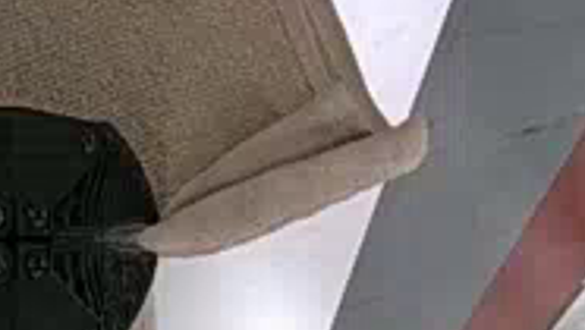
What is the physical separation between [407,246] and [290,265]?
1.838 metres

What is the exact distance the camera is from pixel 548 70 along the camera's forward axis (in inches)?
79.03

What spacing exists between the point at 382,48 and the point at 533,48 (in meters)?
1.560

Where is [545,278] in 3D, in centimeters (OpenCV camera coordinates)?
(128.1, 56.7, 328.3)

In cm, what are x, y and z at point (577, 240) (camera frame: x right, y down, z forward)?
(135.9, 35.3, 309.4)

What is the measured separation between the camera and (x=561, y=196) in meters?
2.676

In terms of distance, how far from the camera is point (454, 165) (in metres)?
2.170

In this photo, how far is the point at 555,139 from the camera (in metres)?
2.324

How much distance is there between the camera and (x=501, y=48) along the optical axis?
184.4 centimetres

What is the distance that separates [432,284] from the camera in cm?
274.4

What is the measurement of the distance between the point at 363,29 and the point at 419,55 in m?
0.060

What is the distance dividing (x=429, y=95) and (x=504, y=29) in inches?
10.36

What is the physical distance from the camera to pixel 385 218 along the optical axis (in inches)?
87.51

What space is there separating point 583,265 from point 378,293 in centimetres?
142.3

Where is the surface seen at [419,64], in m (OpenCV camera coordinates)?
(0.098, -0.076, 0.521)

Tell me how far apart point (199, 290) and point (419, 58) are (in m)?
0.283

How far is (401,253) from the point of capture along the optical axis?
2428 millimetres

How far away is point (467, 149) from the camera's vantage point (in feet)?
6.985
